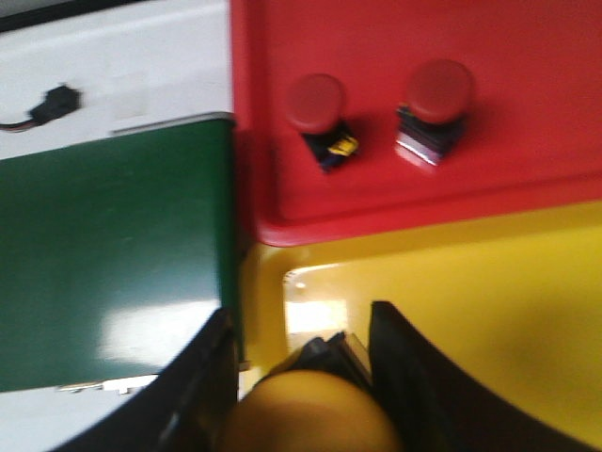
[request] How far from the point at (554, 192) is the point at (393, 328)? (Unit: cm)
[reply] 23.3 centimetres.
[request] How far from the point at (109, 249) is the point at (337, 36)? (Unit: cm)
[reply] 23.2 centimetres.
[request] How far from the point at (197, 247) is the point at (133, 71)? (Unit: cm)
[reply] 20.0 centimetres.
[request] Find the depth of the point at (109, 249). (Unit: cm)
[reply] 28.5 centimetres.
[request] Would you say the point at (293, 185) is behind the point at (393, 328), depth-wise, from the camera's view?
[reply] Yes.
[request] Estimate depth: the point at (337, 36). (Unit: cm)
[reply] 36.5 centimetres.
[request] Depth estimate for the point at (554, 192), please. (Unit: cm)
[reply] 28.4 centimetres.
